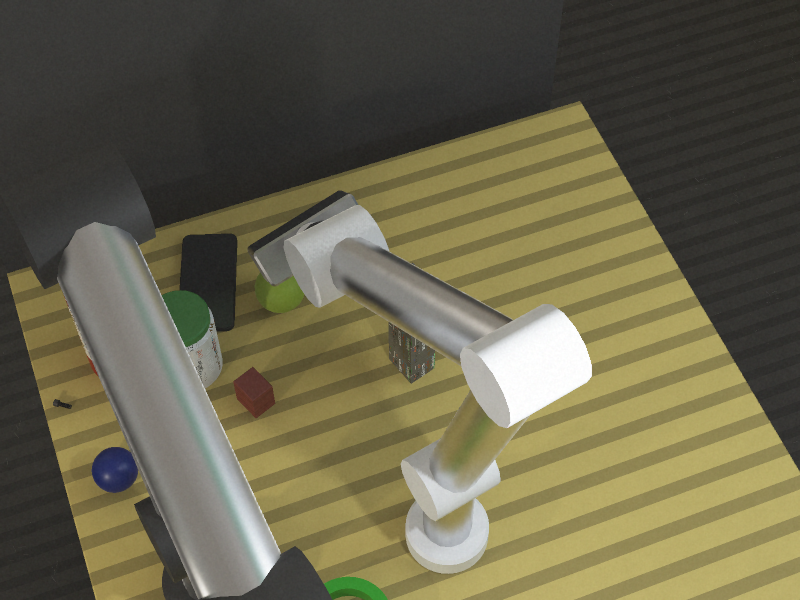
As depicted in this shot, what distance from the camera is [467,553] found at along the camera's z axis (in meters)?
1.652

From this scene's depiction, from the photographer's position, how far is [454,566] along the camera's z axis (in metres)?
1.653

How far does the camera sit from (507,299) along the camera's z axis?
1888 mm

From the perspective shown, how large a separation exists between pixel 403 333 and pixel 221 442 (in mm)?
646

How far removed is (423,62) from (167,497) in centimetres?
110.4

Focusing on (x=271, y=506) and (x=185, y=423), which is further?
(x=271, y=506)

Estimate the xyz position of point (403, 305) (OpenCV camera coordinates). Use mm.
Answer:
(3, 5, 1278)

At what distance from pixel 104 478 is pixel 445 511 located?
445mm

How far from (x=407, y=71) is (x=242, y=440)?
62.2cm

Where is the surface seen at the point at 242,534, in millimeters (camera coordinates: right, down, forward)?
(-122, 181, 1073)

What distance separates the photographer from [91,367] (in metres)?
1.828

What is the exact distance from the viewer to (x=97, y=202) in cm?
114.7

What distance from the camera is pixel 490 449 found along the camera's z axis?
134.0 cm

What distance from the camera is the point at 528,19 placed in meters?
2.054

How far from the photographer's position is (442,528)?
1612 millimetres

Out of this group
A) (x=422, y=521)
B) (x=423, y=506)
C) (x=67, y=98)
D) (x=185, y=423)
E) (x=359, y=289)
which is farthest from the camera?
(x=67, y=98)

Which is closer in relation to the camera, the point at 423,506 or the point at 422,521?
the point at 423,506
